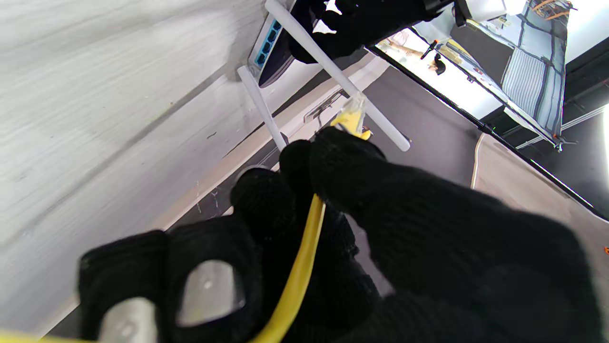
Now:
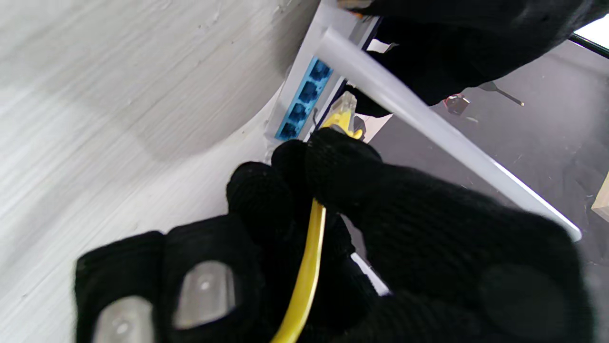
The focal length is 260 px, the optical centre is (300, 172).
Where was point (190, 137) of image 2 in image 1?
[114, 82]
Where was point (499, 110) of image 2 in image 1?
[395, 144]
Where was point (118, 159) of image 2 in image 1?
[26, 69]
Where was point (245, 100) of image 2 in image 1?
[180, 67]
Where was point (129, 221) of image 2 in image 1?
[15, 165]
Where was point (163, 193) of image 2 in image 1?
[68, 142]
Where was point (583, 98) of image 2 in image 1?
[450, 143]
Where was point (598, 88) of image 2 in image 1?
[459, 137]
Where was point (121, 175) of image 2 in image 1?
[23, 91]
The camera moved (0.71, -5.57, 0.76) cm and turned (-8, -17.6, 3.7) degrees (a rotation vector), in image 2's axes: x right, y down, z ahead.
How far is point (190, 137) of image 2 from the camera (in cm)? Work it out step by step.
Match in image 1: (114, 82)
Lens distortion: small
Without the rotation = (114, 82) rotated by (8, 17.6, -3.7) degrees = (204, 65)
Disparity in y = 65 - 137 = -72 px
Pixels from centre = 65 - 172 = -107 px
Depth = (focal length * move down - pixels from centre * move ahead) / disparity = (260 * (-5.57) - (-107) * 0.76) / (-72) = (-1448.2 - (-81.32)) / (-72) = -1366.88 / (-72) = 19.0 cm
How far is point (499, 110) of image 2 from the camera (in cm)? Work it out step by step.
Match in image 1: (395, 144)
Lens distortion: small
Without the rotation = (395, 144) rotated by (8, 17.6, -3.7) degrees = (502, 87)
Disparity in y = 87 - 110 = -23 px
Pixels from centre = 87 - 172 = -85 px
Depth = (focal length * move down - pixels from centre * move ahead) / disparity = (260 * (-5.57) - (-85) * 0.76) / (-23) = (-1448.2 - (-64.6)) / (-23) = -1383.6 / (-23) = 60.2 cm
